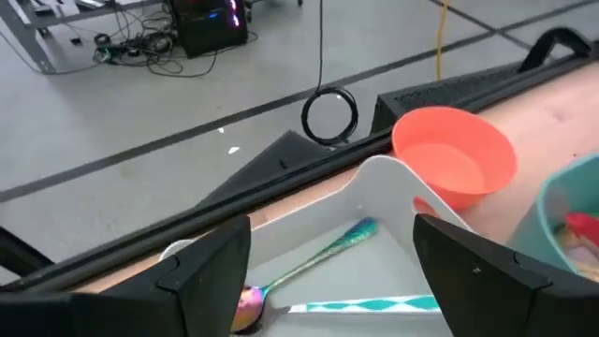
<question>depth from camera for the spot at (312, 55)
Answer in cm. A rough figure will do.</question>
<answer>The camera is 212 centimetres from the spot at (312, 55).</answer>
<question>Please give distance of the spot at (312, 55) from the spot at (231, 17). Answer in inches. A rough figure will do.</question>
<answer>25 inches</answer>
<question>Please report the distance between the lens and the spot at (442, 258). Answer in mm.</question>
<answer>That's 87 millimetres.</answer>
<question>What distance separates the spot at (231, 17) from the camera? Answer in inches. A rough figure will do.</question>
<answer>Roughly 83 inches.</answer>
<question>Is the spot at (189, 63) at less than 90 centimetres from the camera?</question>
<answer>no</answer>
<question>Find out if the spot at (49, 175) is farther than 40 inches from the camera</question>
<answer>yes</answer>
